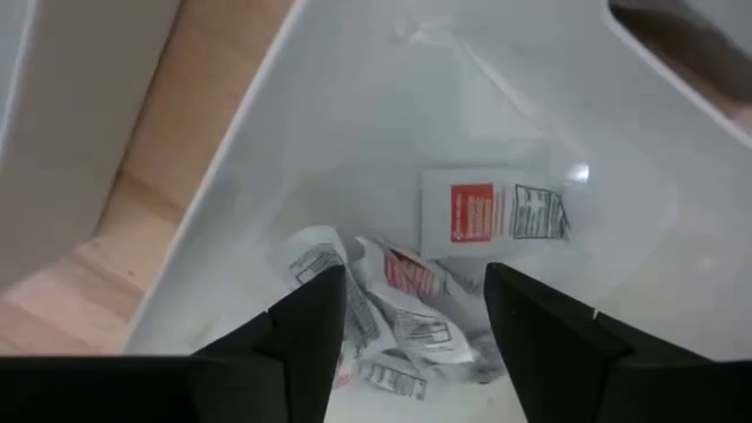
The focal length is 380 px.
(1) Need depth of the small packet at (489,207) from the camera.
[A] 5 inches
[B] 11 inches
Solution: A
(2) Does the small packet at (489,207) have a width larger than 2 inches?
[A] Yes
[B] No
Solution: B
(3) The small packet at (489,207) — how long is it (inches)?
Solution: 2 inches
